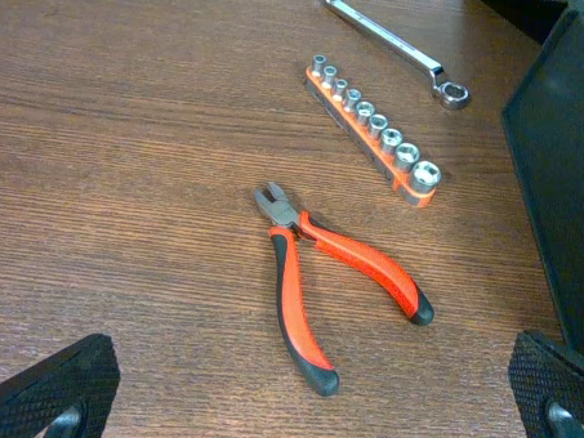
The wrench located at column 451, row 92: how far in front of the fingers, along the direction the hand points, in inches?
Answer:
Around 8.9 inches
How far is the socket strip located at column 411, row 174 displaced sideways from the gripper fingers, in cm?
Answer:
5.3 centimetres to the right
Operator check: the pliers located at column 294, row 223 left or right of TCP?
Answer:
Left
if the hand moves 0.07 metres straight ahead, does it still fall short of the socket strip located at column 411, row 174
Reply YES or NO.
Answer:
YES
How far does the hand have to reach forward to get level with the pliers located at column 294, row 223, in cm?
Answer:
Around 11.9 centimetres
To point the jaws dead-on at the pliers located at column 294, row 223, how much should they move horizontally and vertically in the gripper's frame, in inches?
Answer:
0.4 inches to the left, 1.2 inches down
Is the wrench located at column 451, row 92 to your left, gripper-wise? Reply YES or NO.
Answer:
NO
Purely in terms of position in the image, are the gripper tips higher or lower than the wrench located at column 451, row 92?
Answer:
Lower
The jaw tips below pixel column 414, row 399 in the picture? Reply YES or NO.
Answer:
NO
